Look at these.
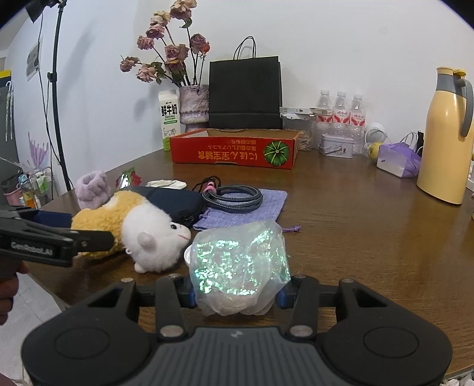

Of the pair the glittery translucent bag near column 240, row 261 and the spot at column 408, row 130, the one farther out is the spot at column 408, row 130.
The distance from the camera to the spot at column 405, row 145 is 492 mm.
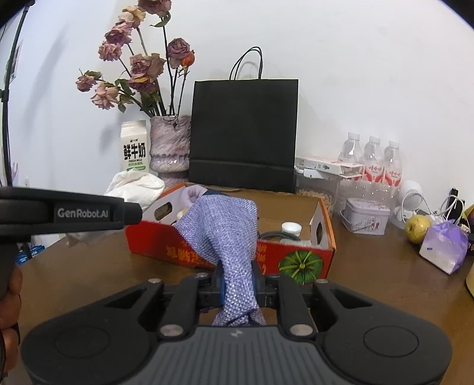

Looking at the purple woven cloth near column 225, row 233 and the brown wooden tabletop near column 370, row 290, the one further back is the brown wooden tabletop.
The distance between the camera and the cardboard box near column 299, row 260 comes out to 273 mm.
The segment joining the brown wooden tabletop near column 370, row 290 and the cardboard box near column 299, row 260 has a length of 135 mm.
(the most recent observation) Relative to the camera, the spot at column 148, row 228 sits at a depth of 321 mm.
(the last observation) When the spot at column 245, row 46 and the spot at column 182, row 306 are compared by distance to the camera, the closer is the spot at column 182, row 306.
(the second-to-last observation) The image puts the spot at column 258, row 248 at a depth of 108 mm.
